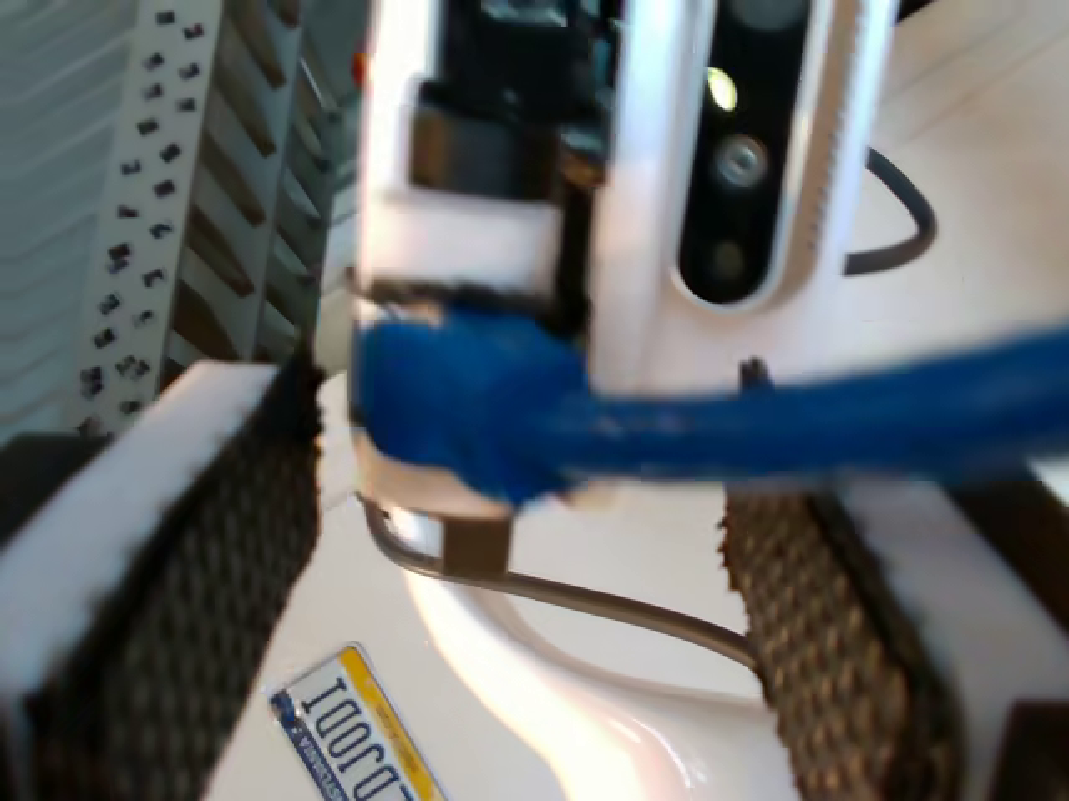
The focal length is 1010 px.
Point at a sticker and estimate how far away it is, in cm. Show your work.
Position in the image: (359, 726)
Opposite edges: (309, 771), (399, 720)
Size in the image = √((399 - 309)² + (771 - 720)²) = 103 px
Physical size ≈ 13.3 cm
Depth = focal length · physical size / size in the image = 1010 · 13.3 / 103 = 130.4 cm
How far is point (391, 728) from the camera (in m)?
1.293
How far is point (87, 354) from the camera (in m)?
3.308
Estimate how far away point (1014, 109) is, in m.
1.540
